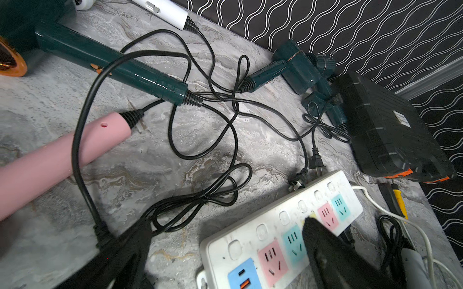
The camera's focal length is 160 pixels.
Scanning the photo bottom row first and moving up, which gets encountered earlier, the power strip or the plug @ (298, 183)?
the power strip

Advising a photographer using on-camera flash on two matching objects: which risks being underexposed, the power strip or the plug?
the plug

If the camera may only move in a straight line, which of the plug or the power strip is the shorter trip to bump?
the power strip

